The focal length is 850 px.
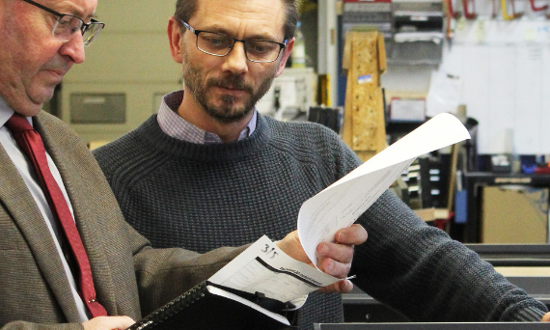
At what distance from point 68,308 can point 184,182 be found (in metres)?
0.52

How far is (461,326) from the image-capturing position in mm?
1182

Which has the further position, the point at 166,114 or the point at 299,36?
the point at 299,36

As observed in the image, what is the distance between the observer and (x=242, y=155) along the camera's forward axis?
5.34ft

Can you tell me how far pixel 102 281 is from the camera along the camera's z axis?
118 centimetres

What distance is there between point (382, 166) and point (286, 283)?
23cm

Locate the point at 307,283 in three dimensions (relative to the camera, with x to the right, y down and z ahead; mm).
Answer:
(42, 155, 1105)

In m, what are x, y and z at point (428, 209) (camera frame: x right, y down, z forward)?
(0.88, 0.26, 4.84)

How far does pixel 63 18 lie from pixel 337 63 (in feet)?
19.5

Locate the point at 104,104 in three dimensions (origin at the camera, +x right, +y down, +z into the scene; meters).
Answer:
(-1.59, -0.56, 7.93)

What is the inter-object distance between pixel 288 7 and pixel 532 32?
5835mm

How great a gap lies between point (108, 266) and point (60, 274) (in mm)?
122

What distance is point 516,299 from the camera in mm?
1392

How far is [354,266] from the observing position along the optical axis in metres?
1.68

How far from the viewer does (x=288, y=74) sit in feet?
19.2

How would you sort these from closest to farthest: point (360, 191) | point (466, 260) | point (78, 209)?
point (360, 191) → point (78, 209) → point (466, 260)

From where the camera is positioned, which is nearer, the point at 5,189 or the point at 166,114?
the point at 5,189

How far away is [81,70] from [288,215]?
6.62 m

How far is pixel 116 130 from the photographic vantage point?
7.86 metres

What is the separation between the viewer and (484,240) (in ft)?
19.9

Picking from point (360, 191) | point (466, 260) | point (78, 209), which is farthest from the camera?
point (466, 260)

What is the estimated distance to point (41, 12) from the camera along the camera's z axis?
3.71ft

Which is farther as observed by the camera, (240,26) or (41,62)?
(240,26)
